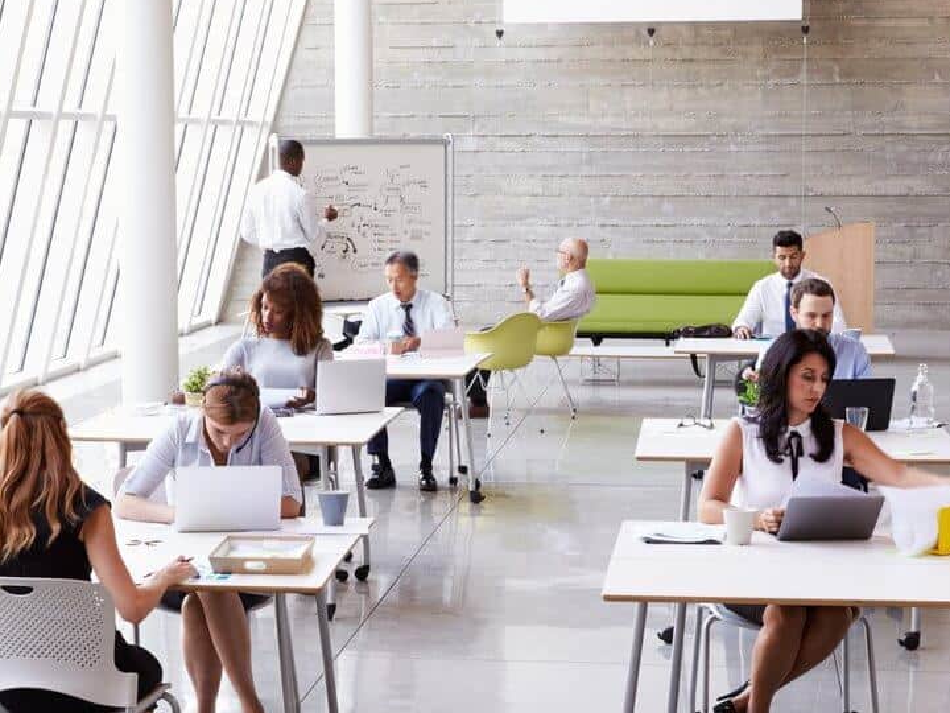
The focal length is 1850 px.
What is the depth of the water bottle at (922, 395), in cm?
741.4
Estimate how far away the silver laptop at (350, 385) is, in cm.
780.5
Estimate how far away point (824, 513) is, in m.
5.027
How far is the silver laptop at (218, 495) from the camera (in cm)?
524.2
